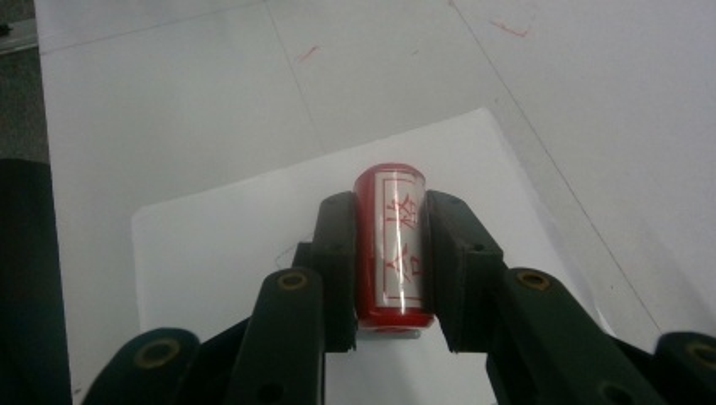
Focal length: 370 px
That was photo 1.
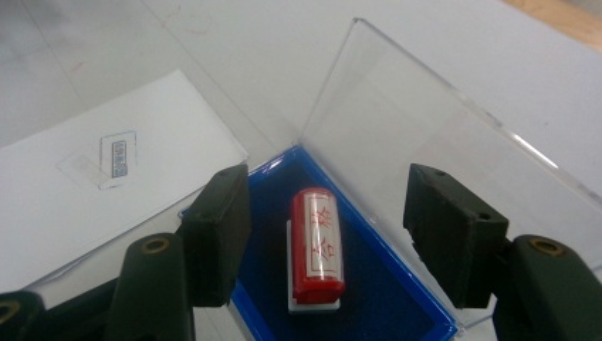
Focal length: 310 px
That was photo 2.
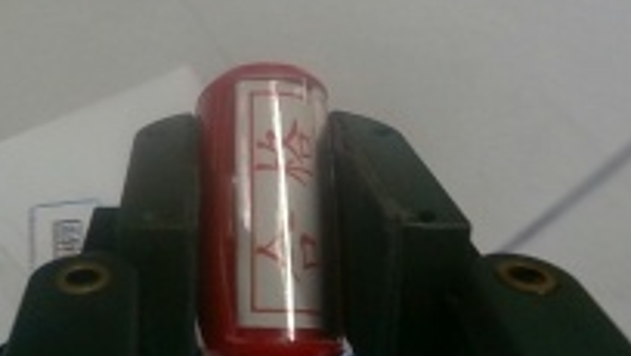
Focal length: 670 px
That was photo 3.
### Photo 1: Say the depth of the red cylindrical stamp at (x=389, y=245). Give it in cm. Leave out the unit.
9.0

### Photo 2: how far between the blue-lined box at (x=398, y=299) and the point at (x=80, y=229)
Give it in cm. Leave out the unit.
18.3

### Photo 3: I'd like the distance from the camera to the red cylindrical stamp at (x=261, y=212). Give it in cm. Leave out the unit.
9.0

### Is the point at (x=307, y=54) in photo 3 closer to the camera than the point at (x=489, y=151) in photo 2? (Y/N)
N

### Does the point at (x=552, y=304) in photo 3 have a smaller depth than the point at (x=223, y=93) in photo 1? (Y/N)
Y

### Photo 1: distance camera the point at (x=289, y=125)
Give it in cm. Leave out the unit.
15.8

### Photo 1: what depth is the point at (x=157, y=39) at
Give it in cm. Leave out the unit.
17.2

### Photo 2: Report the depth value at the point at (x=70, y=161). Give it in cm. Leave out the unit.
20.4

